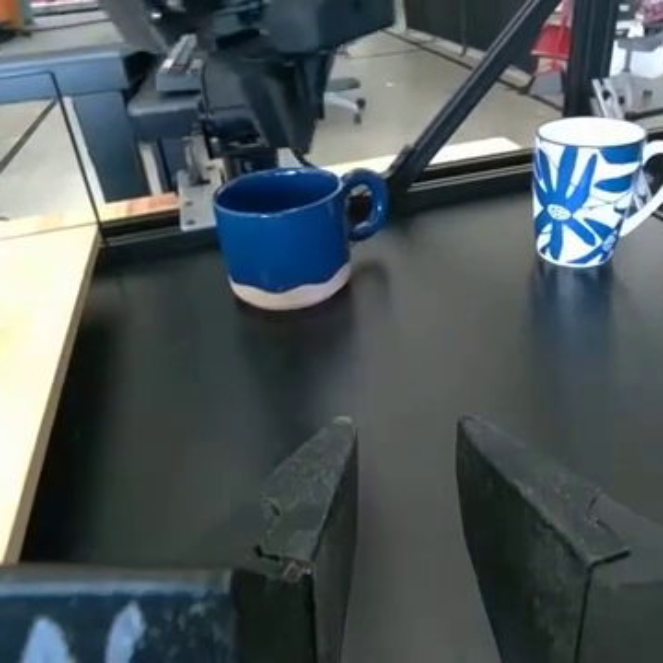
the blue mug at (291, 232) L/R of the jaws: left
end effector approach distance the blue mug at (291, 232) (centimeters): 34.9
